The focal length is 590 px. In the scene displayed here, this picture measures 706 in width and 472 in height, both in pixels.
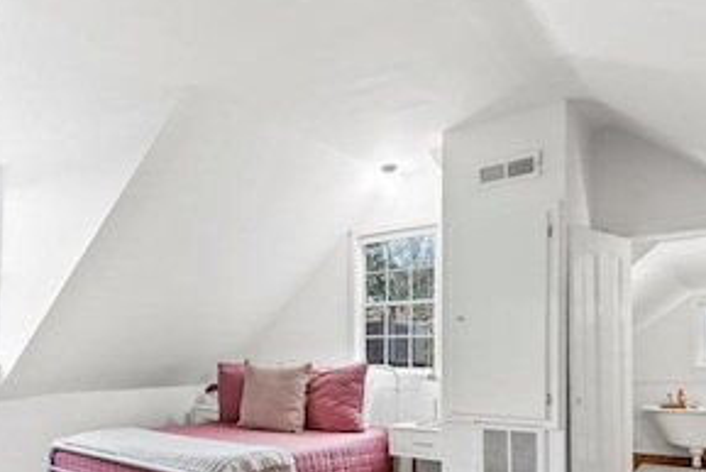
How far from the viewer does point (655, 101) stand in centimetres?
285

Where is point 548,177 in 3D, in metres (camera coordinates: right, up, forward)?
(1.00, 0.26, 3.52)

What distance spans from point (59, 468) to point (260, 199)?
2.23m

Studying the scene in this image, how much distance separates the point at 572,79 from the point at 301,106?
135 cm

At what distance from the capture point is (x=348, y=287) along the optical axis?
509cm

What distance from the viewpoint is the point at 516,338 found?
11.2ft

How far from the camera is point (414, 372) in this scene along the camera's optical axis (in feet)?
15.1

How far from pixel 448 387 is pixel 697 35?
7.24 feet

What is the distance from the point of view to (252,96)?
10.9 ft

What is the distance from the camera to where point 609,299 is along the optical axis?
3687mm

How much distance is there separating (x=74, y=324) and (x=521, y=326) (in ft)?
9.19

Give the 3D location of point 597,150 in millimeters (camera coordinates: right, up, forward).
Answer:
(1416, 447, 4033)

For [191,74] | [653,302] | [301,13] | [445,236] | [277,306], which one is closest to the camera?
[301,13]

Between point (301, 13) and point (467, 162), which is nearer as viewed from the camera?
point (301, 13)

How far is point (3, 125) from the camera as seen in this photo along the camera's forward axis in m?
3.40

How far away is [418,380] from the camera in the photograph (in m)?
4.51

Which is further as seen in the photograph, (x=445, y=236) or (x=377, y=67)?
(x=445, y=236)

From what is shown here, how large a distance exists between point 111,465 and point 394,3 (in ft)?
8.75

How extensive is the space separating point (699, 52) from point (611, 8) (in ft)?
0.94

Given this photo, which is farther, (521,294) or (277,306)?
(277,306)

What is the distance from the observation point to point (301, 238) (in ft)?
15.7

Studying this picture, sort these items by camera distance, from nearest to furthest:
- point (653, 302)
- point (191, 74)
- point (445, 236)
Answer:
1. point (191, 74)
2. point (445, 236)
3. point (653, 302)

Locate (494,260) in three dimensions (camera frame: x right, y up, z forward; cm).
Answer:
(76, -18, 356)
